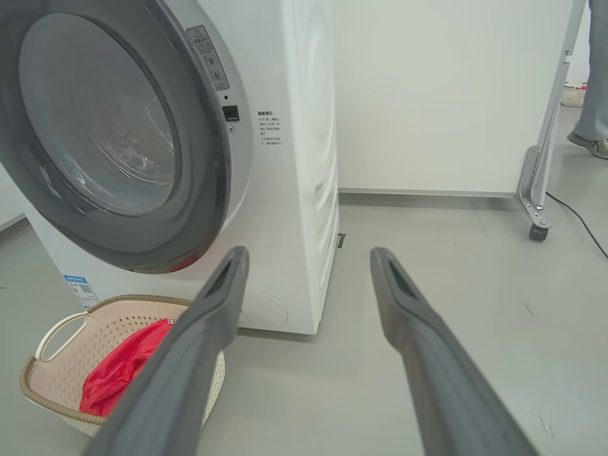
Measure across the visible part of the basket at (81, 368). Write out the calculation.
Actual size ≈ 22.1 cm
Edges: (50, 411), (135, 295)
Size in pixels = √((135 - 50)² + (411 - 295)²) = 144 px
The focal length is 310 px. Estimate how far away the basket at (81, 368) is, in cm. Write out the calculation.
Distance from the camera = focal length × actual size / size in pixels = 310 × 22.1 / 144 = 47.6 cm
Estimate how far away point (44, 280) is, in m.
0.89
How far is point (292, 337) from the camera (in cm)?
63.6
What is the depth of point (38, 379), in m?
0.46
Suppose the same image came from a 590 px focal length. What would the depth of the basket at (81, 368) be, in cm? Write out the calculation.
Distance from the camera = focal length × actual size / size in pixels = 590 × 22.1 / 144 = 90.5 cm
